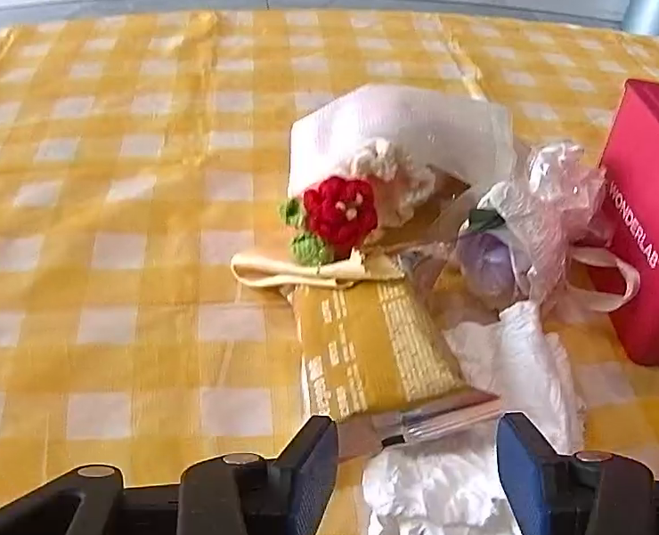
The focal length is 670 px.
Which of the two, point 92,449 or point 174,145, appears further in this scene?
point 174,145

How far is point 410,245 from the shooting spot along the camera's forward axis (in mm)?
345

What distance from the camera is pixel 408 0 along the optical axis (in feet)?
5.754

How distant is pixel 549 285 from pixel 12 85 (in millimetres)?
448

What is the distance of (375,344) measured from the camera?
0.273m

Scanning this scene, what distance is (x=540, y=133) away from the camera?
0.498 meters

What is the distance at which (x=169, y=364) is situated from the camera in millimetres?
312

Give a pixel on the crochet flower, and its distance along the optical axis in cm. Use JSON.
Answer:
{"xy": [337, 209], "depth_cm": 30.3}

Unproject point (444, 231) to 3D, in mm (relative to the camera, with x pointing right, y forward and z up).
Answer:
(61, 347, 19)

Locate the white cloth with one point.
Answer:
[486, 435]

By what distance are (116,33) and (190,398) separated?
0.417 metres

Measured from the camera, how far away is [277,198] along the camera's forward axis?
410 mm

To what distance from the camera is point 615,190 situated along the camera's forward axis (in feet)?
1.144

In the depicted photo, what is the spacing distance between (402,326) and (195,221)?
0.167 metres

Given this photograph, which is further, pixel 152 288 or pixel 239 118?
pixel 239 118

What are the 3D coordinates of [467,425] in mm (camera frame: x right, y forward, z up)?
(54, 254, -63)

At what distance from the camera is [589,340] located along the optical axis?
34.2 cm

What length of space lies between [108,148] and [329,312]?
0.232 m

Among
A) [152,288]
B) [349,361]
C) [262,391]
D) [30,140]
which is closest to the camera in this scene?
[349,361]
